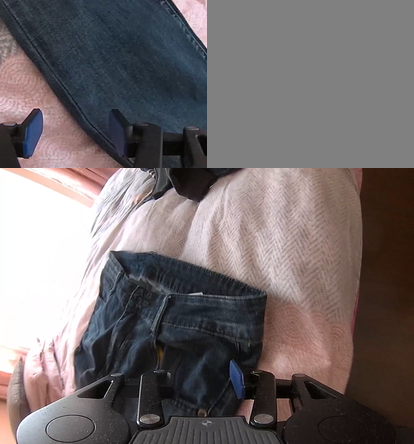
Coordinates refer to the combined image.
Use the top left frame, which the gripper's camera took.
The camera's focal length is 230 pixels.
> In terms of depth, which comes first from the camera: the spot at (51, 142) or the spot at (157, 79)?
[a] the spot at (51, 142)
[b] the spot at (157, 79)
[a] the spot at (51, 142)
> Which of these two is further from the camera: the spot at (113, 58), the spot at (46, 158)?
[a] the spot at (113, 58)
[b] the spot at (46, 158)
[a] the spot at (113, 58)
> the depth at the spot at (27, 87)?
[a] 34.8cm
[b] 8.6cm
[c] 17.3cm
[c] 17.3cm
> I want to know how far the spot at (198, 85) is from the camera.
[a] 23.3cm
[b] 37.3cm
[a] 23.3cm
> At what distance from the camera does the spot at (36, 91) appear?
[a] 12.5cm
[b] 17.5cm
[b] 17.5cm
